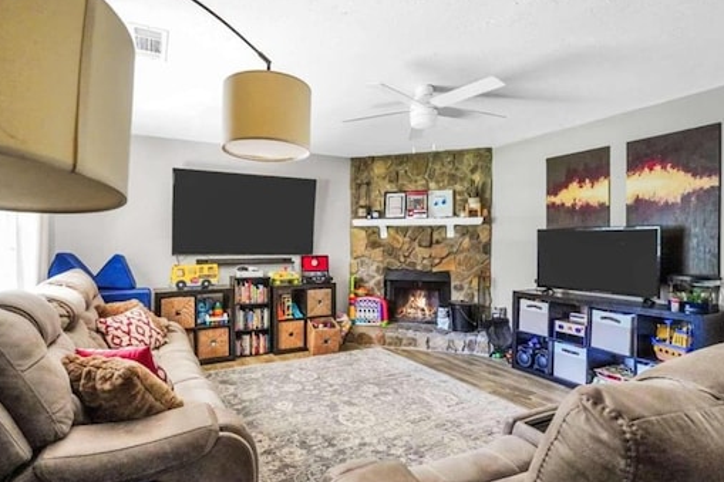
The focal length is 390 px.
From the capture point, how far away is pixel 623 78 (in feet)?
9.69

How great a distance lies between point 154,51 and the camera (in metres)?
2.28

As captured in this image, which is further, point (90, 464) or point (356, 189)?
point (356, 189)

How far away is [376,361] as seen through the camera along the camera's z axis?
406cm

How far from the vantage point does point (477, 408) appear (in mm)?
3000

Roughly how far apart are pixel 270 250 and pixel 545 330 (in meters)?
3.06

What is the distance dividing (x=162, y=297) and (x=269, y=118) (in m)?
2.99

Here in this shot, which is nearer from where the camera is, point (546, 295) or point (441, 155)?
point (546, 295)

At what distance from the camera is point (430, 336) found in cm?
468

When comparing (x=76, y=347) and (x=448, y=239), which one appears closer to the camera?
(x=76, y=347)

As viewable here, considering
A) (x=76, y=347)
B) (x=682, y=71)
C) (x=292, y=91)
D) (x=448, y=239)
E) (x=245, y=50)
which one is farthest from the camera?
(x=448, y=239)

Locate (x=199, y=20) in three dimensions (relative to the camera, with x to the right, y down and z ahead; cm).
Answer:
(-85, -114, 201)

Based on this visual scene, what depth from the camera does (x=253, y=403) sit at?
294 centimetres

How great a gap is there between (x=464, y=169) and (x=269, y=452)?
12.8ft

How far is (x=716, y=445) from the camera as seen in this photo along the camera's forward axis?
0.63 m

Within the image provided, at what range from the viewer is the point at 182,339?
3.15m

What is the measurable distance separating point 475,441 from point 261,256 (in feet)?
10.3

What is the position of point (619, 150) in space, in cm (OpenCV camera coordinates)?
(231, -82, 378)

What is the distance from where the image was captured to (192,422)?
1.34 metres

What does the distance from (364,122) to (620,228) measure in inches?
94.0

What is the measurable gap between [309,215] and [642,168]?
3.36 meters

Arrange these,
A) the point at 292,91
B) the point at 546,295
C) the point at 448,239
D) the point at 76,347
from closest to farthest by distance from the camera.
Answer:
the point at 292,91 → the point at 76,347 → the point at 546,295 → the point at 448,239

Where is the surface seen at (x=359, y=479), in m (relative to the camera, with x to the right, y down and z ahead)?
(-0.01, 0.65, 1.06)
